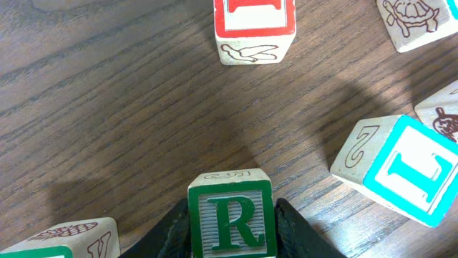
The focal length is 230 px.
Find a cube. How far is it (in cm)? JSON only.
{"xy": [230, 194], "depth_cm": 8.0}
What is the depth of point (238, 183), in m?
0.080
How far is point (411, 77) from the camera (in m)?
0.111
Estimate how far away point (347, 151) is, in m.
0.103
